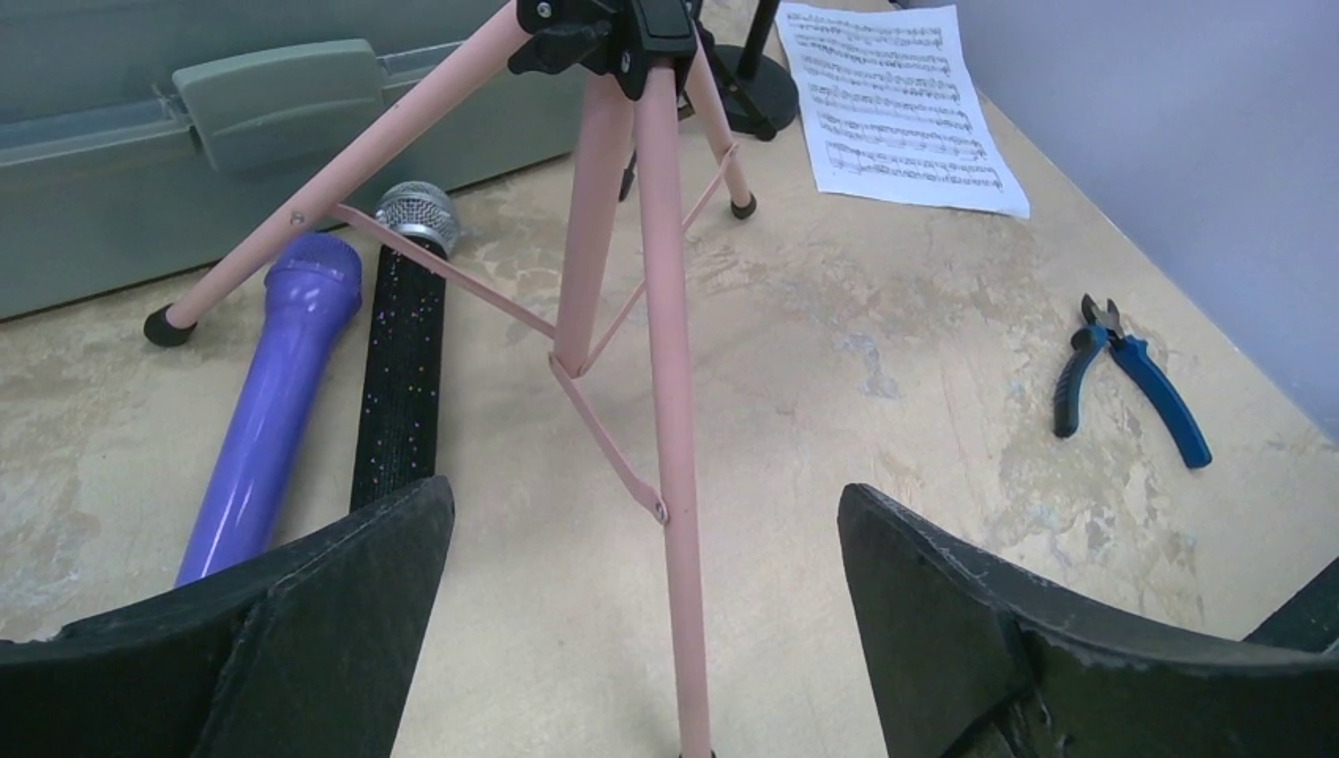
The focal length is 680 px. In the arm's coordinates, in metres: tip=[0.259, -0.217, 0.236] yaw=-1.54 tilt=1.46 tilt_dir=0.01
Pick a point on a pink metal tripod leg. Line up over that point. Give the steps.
Pink metal tripod leg: at (476, 62)
Where the gripper would land: (564, 696)
Gap right in the picture ≈ -0.061 m
Gap up in the picture ≈ 0.149 m
Picture right, in the arm's axes = (cos(yaw), sin(yaw)) = (cos(-1.54), sin(-1.54)) = (0.031, -1.000)
Picture up, in the arm's axes = (-sin(yaw), cos(yaw)) = (1.000, 0.031)
Move = gap right × picture right + gap up × picture up = -0.061 × (0.031, -1.000) + 0.149 × (1.000, 0.031) = (0.147, 0.066) m
Target = tip + move = (0.259, -0.217) + (0.147, 0.066) = (0.406, -0.151) m
Distance to move = √(0.147² + 0.066²) = 0.161 m
Lined up before moving (within 0.02 m)? 0.161 ≥ 0.02, so no
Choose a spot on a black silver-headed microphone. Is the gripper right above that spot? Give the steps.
Black silver-headed microphone: at (416, 209)
Where the gripper would land: (564, 696)
Gap right in the picture ≈ -0.118 m
Gap up in the picture ≈ 0.252 m
Picture right, in the arm's axes = (cos(yaw), sin(yaw)) = (cos(-1.54), sin(-1.54)) = (0.031, -1.000)
Picture up, in the arm's axes = (-sin(yaw), cos(yaw)) = (1.000, 0.031)
Move = gap right × picture right + gap up × picture up = -0.118 × (0.031, -1.000) + 0.252 × (1.000, 0.031) = (0.248, 0.126) m
Target = tip + move = (0.259, -0.217) + (0.248, 0.126) = (0.507, -0.091) m
Distance to move = √(0.248² + 0.126²) = 0.278 m
Lined up (within 0.02 m)? 0.278 ≥ 0.02, so no
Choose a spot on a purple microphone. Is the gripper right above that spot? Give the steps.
Purple microphone: at (313, 280)
Where the gripper would land: (564, 696)
Gap right in the picture ≈ -0.159 m
Gap up in the picture ≈ 0.191 m
Picture right, in the arm's axes = (cos(yaw), sin(yaw)) = (cos(-1.54), sin(-1.54)) = (0.031, -1.000)
Picture up, in the arm's axes = (-sin(yaw), cos(yaw)) = (1.000, 0.031)
Move = gap right × picture right + gap up × picture up = -0.159 × (0.031, -1.000) + 0.191 × (1.000, 0.031) = (0.186, 0.165) m
Target = tip + move = (0.259, -0.217) + (0.186, 0.165) = (0.445, -0.052) m
Distance to move = √(0.186² + 0.165²) = 0.249 m
Lined up (within 0.02 m)? 0.249 ≥ 0.02, so no
